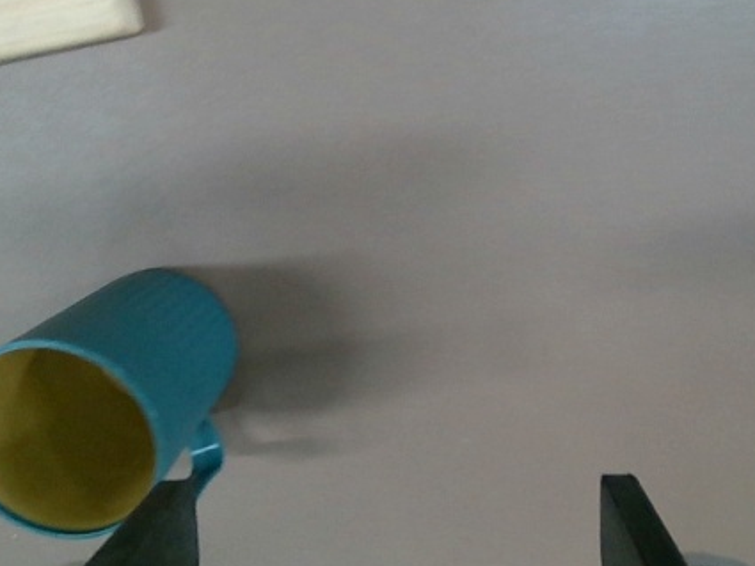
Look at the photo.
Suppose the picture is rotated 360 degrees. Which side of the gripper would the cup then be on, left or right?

left

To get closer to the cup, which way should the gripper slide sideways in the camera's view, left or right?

left

